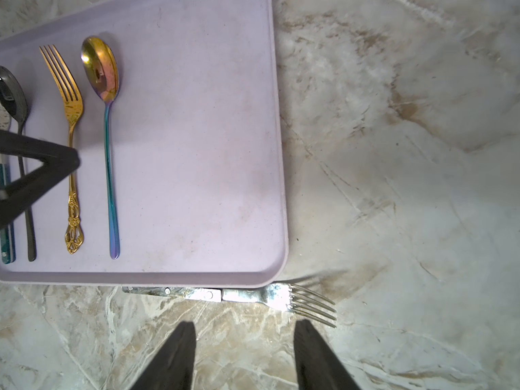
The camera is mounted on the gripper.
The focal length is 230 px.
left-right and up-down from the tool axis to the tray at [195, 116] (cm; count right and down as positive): [-5.1, -5.8]
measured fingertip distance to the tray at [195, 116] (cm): 18.6
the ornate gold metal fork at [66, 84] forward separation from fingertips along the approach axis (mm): 209
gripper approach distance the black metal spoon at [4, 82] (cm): 21.5
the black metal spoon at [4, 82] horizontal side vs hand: left
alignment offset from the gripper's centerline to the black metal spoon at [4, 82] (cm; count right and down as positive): [-26.8, -8.6]
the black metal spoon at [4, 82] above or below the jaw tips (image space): above
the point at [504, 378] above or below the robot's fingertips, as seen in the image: below
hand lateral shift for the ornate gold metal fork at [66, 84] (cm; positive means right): -19.6
